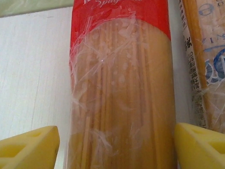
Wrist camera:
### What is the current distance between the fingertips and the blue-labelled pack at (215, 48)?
7.7 cm

